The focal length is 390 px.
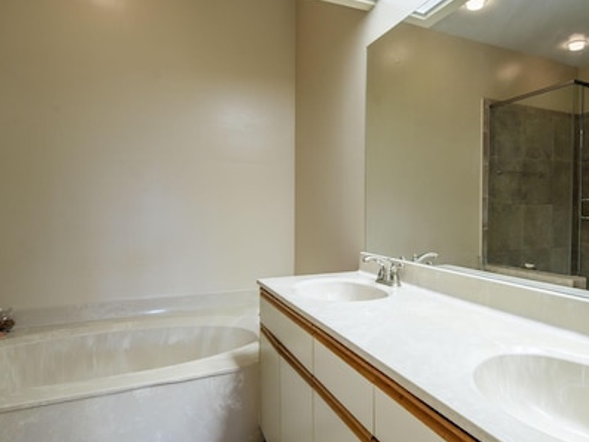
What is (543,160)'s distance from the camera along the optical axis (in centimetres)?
120

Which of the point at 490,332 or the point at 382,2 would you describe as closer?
the point at 490,332

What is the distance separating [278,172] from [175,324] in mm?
1191

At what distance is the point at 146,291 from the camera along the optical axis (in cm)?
269

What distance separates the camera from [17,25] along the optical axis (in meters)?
2.42

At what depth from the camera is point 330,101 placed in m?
2.35

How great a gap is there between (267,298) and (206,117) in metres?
1.50

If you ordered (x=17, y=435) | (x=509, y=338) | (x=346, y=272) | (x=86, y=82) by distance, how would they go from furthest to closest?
(x=86, y=82) > (x=346, y=272) > (x=17, y=435) > (x=509, y=338)

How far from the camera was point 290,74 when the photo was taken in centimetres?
289

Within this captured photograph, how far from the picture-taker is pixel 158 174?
105 inches

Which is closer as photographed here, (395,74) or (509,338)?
(509,338)

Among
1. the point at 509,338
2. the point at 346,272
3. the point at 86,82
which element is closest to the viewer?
the point at 509,338

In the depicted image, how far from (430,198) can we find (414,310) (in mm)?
615

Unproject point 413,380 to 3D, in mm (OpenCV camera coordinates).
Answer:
(227, 299, 722)

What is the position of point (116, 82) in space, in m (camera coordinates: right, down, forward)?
(-1.05, -0.85, 2.57)

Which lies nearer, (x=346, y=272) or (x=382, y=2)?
(x=382, y=2)

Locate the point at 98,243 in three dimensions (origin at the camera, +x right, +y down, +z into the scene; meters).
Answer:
(-1.14, 0.13, 2.60)

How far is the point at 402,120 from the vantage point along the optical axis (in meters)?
1.78

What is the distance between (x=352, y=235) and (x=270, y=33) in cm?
166

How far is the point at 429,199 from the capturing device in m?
1.67

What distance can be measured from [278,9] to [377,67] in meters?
1.33

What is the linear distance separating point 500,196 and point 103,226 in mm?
2263

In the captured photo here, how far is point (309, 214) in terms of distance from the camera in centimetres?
269
